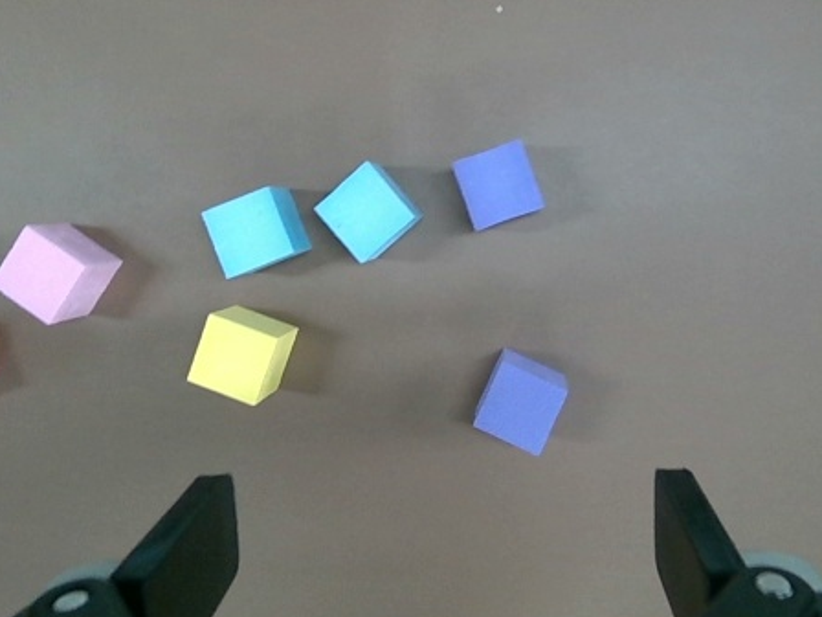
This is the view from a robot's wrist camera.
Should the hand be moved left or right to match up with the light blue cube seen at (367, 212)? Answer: left
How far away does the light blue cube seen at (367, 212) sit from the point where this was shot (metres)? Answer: 0.585
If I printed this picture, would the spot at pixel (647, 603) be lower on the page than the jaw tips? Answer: yes
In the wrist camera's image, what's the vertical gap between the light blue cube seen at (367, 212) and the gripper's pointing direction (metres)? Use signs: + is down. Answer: -0.021
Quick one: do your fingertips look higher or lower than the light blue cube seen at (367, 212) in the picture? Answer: lower
